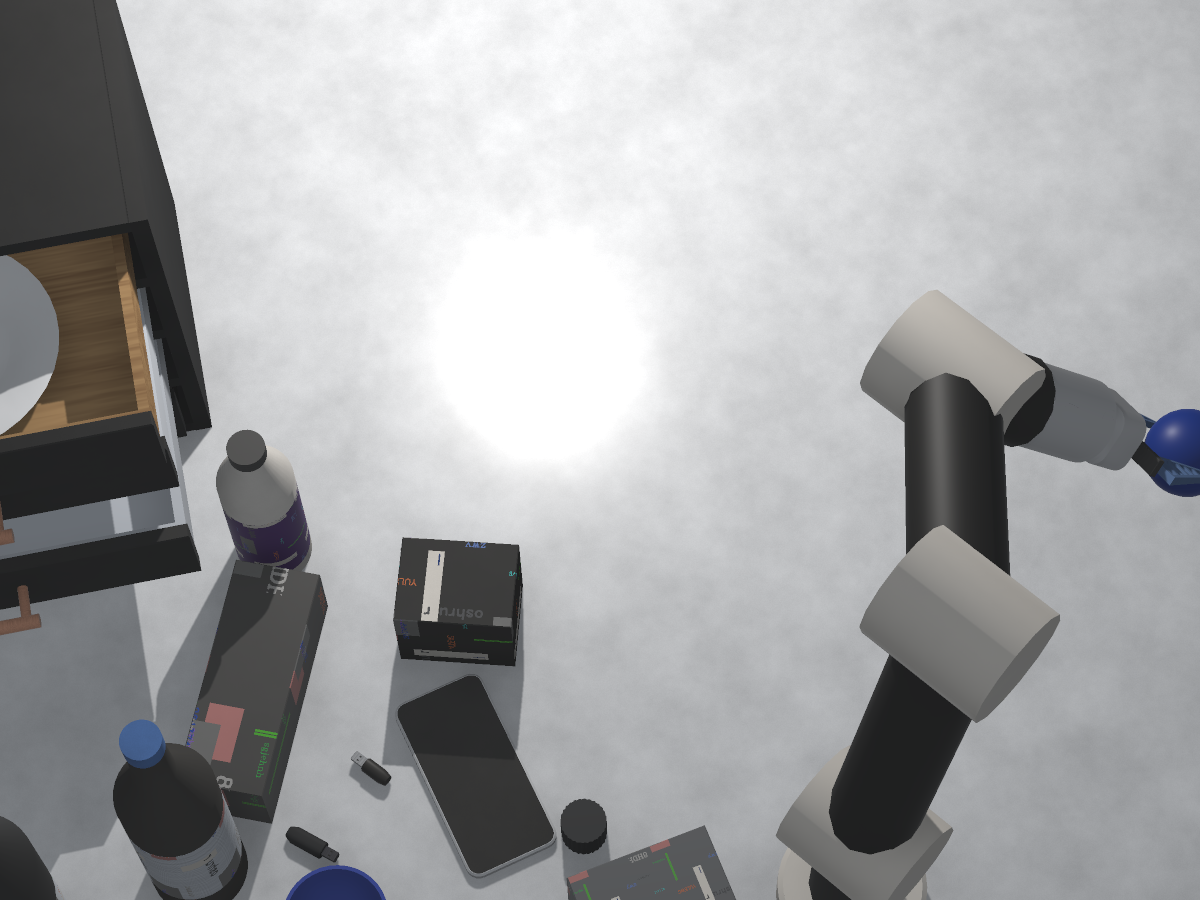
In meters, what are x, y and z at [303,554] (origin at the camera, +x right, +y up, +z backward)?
(-0.242, -0.085, -2.377)

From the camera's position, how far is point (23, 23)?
2205 mm

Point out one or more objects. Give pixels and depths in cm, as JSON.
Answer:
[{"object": "phone", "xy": [475, 776], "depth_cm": 231.0}]

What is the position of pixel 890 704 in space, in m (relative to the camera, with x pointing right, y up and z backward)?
(0.193, -0.169, -1.932)

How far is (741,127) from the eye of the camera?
101.18 inches

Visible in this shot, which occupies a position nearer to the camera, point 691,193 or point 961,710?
point 961,710

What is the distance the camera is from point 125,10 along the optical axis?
2.630 meters

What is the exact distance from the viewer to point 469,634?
229.9 cm

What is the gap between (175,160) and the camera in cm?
256.3

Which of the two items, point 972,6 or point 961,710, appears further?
point 972,6

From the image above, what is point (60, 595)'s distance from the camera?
227.4 centimetres

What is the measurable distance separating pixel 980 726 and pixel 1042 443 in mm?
343

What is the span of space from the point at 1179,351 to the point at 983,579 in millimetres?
689

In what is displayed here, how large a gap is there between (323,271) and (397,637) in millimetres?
370

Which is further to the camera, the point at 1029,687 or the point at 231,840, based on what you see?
the point at 1029,687

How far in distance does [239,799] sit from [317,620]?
16.7cm

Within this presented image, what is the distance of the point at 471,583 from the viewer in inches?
90.37

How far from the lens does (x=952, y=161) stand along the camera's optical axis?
2553 millimetres
